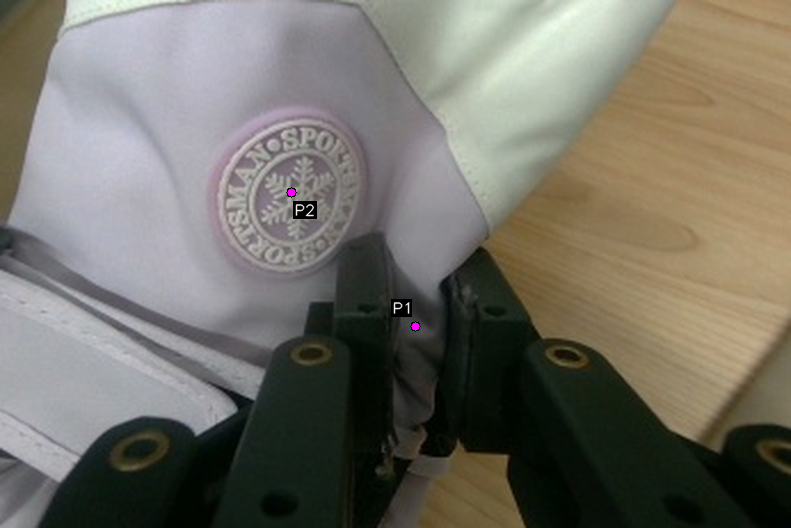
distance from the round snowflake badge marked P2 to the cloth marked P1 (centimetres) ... 3.3
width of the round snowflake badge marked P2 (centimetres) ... 2.7
